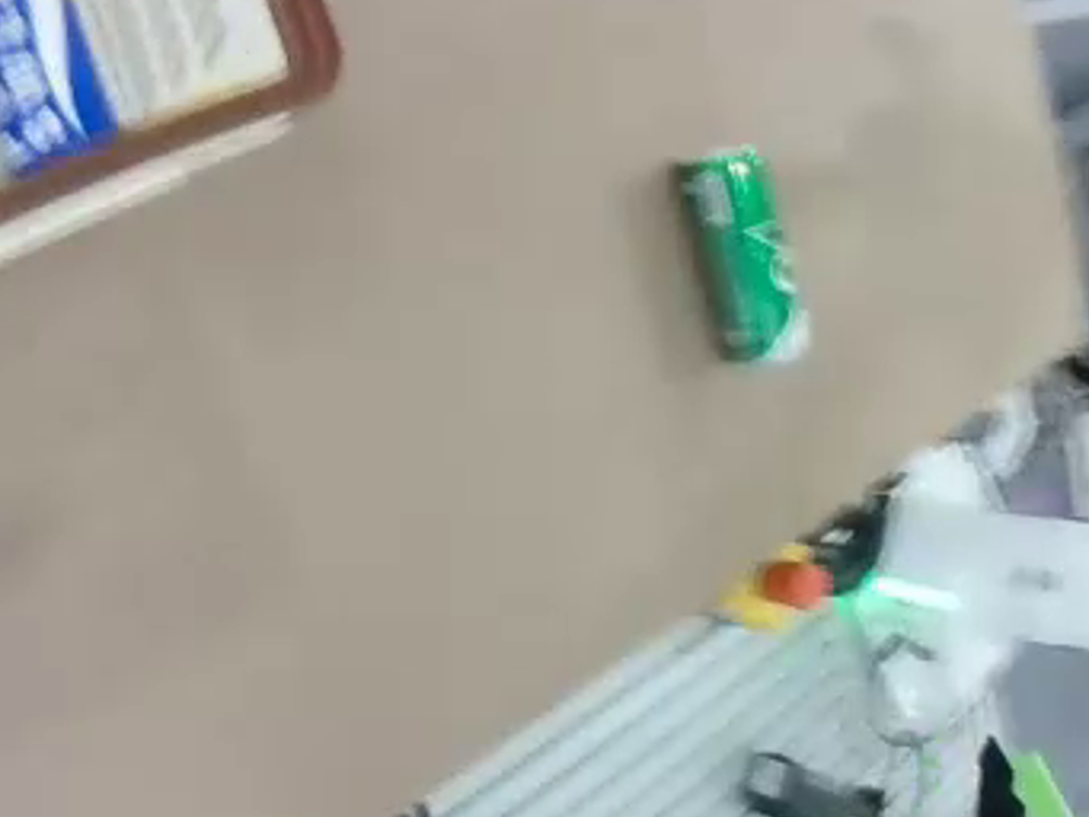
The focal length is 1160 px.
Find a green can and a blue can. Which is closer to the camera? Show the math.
Green can: pixel (726, 186), depth ≈ 66.7 cm
Blue can: pixel (11, 11), depth ≈ 40.7 cm
Depths: 40.7 < 66.7
Closer: blue can
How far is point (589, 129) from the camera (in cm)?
64.2
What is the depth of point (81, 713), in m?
0.490
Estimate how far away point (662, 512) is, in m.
0.710
